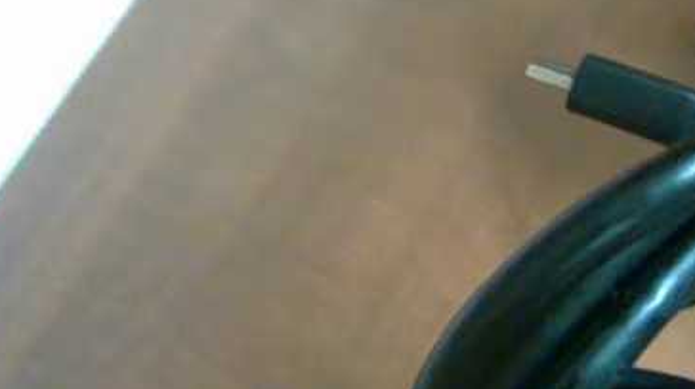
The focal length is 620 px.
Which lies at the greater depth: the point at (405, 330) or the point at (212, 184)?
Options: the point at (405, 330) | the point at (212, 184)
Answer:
the point at (212, 184)
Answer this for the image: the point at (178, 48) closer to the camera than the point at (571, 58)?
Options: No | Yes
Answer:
No
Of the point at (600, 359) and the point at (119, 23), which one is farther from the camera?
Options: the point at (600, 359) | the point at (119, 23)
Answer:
the point at (119, 23)
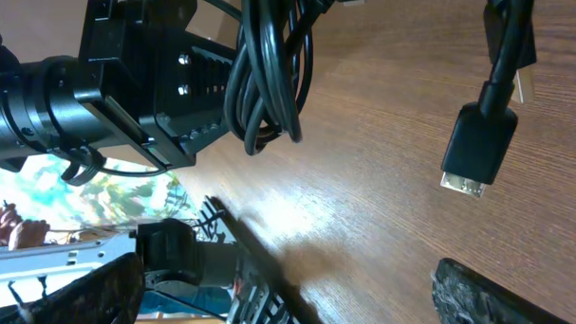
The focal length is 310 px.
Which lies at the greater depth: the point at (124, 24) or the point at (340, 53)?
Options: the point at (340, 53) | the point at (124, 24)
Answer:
the point at (340, 53)
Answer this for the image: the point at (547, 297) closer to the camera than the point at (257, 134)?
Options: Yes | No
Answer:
No
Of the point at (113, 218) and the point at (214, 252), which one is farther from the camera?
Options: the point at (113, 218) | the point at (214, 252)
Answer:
the point at (113, 218)
